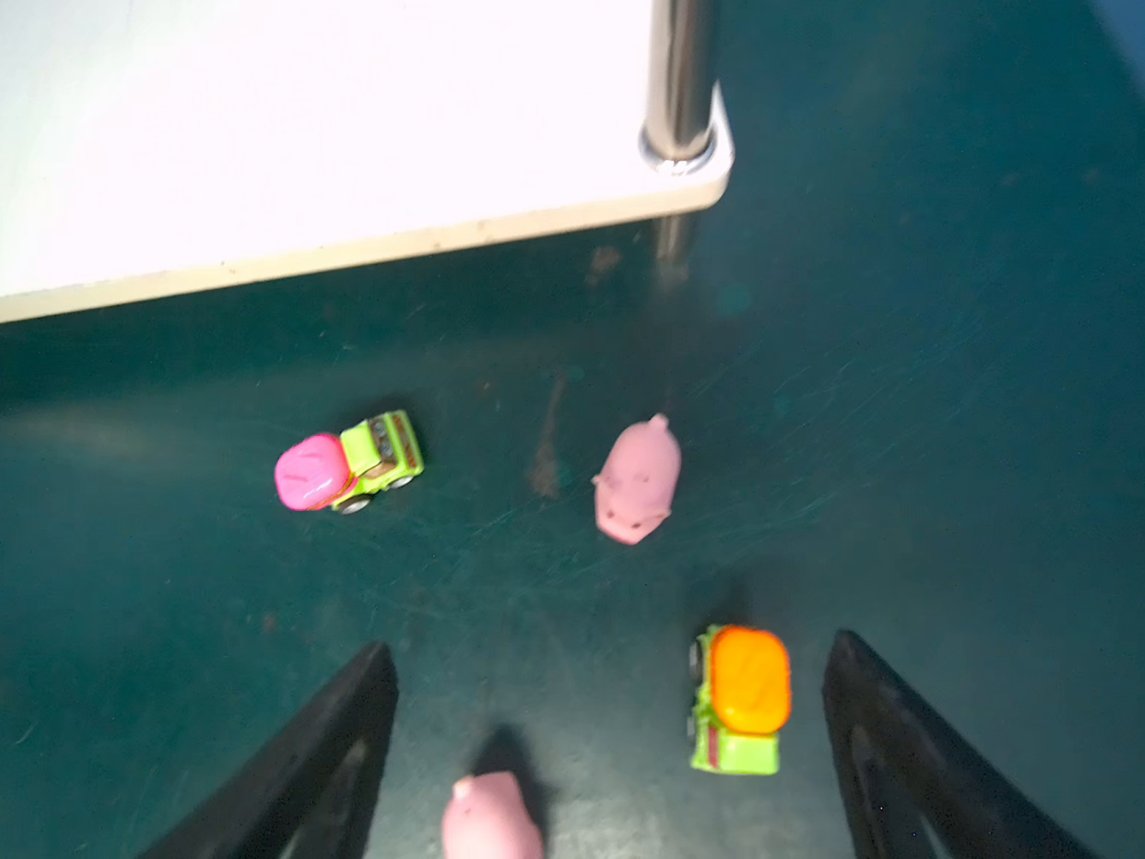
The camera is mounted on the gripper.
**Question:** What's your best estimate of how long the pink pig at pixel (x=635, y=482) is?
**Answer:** close to 4.7cm

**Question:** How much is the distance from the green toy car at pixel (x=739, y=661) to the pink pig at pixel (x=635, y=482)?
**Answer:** Around 6.9cm.

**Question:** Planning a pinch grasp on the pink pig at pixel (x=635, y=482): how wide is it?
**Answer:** I'd say 3.0cm.

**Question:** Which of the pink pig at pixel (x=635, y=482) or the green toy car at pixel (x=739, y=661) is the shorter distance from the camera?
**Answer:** Going with the green toy car.

